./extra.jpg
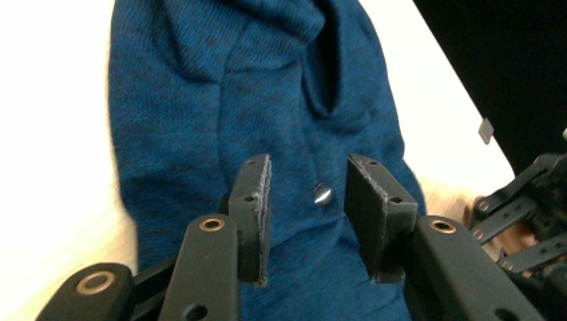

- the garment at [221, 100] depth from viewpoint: 16 cm
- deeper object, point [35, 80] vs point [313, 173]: point [313, 173]
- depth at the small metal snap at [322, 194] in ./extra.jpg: 18 cm
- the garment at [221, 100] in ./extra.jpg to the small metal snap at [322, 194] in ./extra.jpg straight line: 8 cm
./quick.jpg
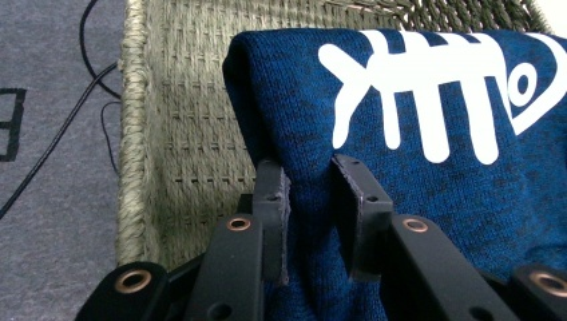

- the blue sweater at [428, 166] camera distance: 12 cm
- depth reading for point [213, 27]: 25 cm
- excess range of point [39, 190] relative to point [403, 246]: 66 cm
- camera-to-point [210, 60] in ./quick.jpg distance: 24 cm
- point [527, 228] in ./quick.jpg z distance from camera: 14 cm
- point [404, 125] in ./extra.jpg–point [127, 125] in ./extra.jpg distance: 23 cm
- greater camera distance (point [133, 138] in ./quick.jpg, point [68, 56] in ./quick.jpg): point [68, 56] in ./quick.jpg
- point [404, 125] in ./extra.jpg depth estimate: 27 cm
